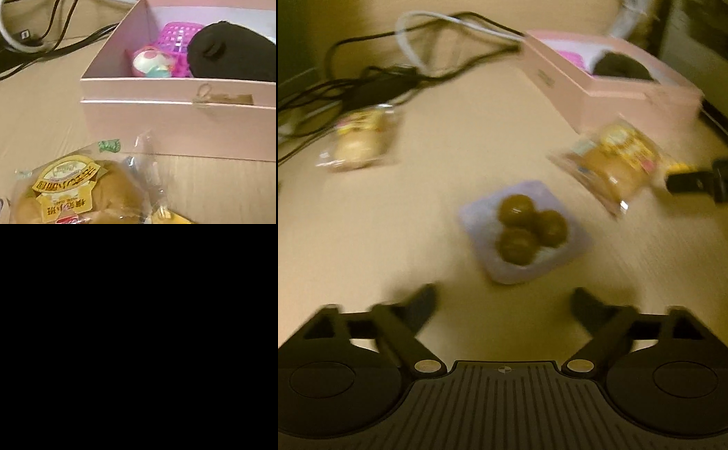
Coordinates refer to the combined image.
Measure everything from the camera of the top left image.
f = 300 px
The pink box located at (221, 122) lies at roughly 20.8 cm from the camera.
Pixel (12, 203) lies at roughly 21.3 cm from the camera.
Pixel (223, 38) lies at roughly 24.4 cm from the camera.
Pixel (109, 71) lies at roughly 26.1 cm from the camera.
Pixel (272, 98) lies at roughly 18.8 cm from the camera.
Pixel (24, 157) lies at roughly 26.7 cm from the camera.
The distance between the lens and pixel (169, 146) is 23.4 cm.
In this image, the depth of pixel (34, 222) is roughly 17.4 cm.
